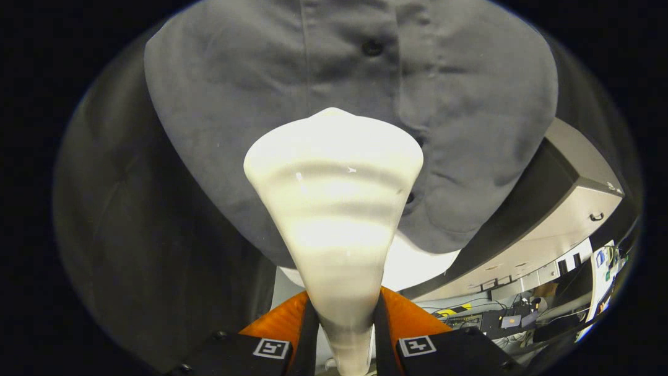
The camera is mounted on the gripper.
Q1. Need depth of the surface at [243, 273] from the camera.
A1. 96.1 cm

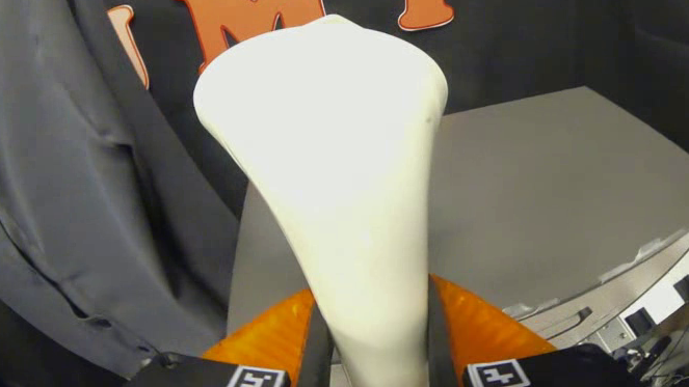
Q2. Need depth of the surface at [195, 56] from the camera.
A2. 69.9 cm

